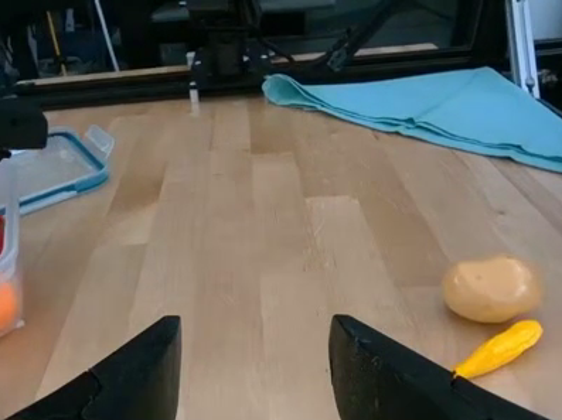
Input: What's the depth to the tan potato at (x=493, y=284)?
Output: 0.272 metres
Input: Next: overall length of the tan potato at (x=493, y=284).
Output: 0.057 metres
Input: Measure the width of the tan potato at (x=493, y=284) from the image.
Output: 0.039 metres
